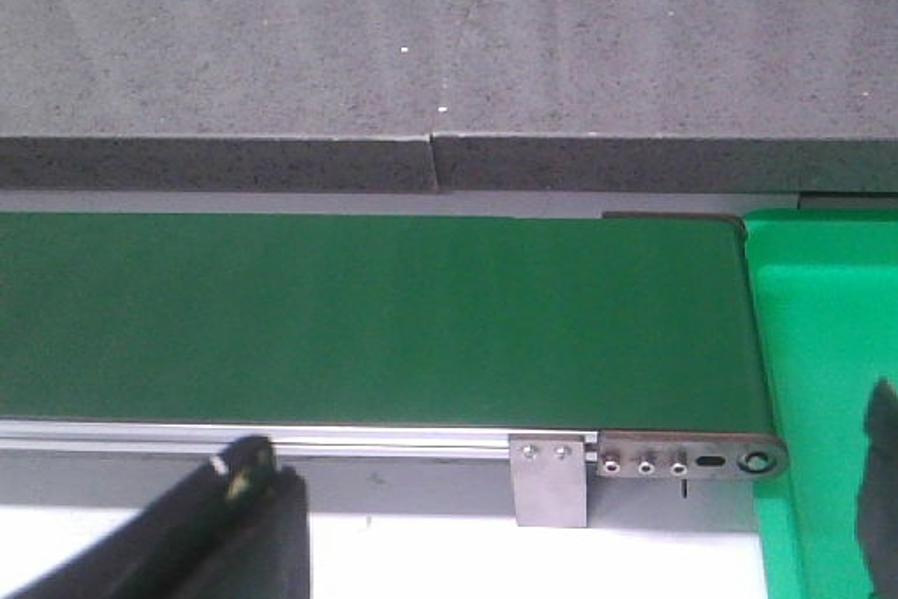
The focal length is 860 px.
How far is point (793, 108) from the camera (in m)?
0.524
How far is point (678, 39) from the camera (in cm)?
60.1
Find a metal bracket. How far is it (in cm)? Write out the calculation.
Location: (546, 462)
Edges: (513, 480), (585, 480)
Span in pixels = 585 - 513 = 72 px
Actual span ≈ 3.3 cm
Depth = focal length * actual span / span in pixels = 860 * 3.3 / 72 = 39.4 cm
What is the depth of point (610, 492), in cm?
43.2
